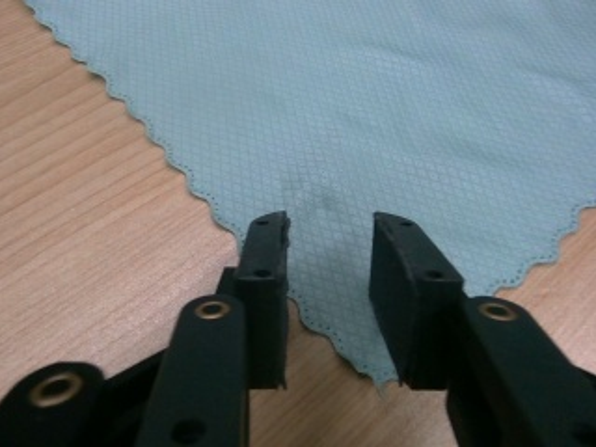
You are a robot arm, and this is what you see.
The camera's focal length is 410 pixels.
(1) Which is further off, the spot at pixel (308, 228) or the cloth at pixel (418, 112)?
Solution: My answer is the cloth at pixel (418, 112).
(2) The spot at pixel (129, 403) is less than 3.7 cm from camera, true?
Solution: no
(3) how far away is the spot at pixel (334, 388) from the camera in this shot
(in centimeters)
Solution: About 10.0 cm.
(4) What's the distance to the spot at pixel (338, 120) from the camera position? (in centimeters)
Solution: It's about 14.1 cm away.
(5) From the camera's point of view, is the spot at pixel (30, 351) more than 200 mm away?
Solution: no
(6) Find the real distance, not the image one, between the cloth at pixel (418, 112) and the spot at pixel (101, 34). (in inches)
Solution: Roughly 5.1 in in a straight line.
